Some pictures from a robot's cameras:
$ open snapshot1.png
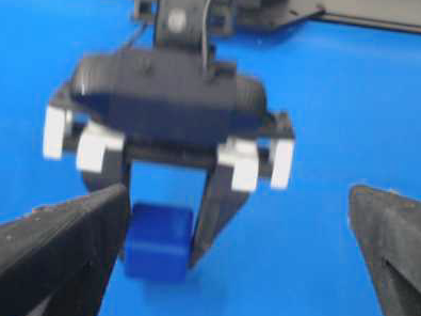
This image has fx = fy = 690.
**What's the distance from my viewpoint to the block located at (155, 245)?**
Estimated at 405 millimeters.

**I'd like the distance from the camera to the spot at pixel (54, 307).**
I'd say 129 millimeters.

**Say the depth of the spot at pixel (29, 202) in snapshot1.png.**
It's about 520 millimeters away.

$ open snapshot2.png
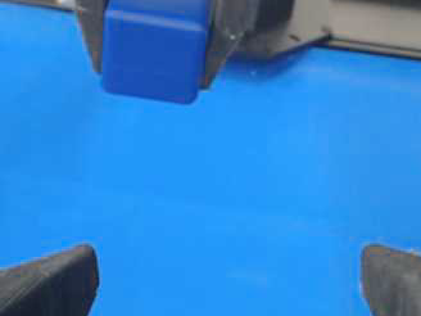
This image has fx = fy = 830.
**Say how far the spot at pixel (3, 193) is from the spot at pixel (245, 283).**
About 176 millimeters, straight-line.

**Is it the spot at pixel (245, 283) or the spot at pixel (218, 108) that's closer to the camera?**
The spot at pixel (245, 283).

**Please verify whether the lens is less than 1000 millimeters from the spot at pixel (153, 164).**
Yes.

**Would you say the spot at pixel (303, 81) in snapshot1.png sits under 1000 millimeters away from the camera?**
Yes.

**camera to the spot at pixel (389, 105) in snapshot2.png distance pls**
Somewhere near 725 millimeters.

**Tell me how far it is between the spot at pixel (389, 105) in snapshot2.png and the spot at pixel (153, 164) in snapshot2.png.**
My estimate is 228 millimeters.

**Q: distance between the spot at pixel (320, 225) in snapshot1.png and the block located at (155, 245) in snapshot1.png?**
Just about 182 millimeters.

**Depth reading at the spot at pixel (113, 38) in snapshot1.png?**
706 millimeters.

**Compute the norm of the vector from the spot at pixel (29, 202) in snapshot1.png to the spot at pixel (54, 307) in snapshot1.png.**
Straight line: 404 millimeters.

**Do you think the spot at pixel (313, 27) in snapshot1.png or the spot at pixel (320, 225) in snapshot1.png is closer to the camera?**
The spot at pixel (320, 225) in snapshot1.png, by the look of it.

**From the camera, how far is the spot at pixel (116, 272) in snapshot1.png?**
It's about 481 millimeters away.

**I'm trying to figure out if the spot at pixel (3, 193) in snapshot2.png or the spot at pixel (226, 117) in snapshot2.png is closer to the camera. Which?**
The spot at pixel (3, 193) in snapshot2.png sits closer.

